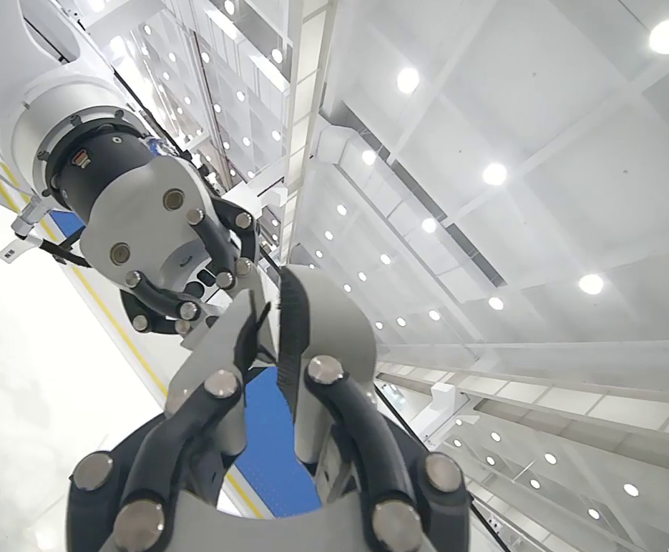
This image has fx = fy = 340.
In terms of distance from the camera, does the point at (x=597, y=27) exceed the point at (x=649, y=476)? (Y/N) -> N
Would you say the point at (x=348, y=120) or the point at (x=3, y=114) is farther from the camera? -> point at (x=348, y=120)
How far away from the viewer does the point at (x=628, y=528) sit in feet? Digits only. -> 14.4
